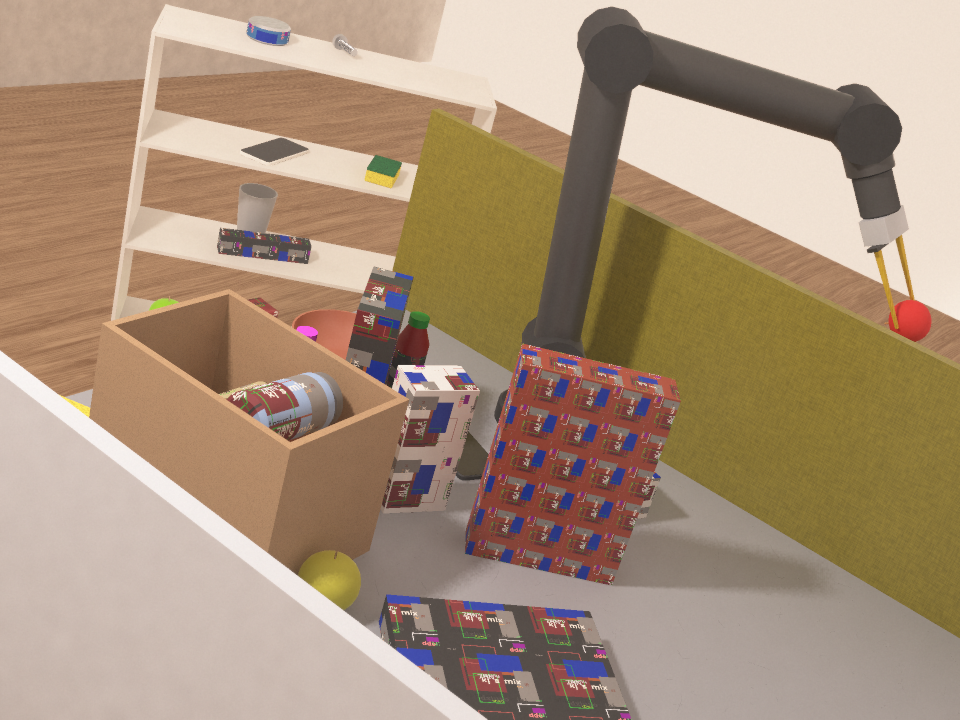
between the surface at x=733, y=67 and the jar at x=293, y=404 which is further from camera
The surface at x=733, y=67

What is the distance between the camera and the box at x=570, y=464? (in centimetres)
Around 160 centimeters

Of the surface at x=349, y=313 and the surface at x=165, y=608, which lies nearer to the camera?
The surface at x=165, y=608

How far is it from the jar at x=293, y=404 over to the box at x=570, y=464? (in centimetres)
Around 35 centimeters

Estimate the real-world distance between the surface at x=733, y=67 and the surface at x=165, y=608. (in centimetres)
Around 113 centimeters

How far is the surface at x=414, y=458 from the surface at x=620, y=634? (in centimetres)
Around 34 centimeters

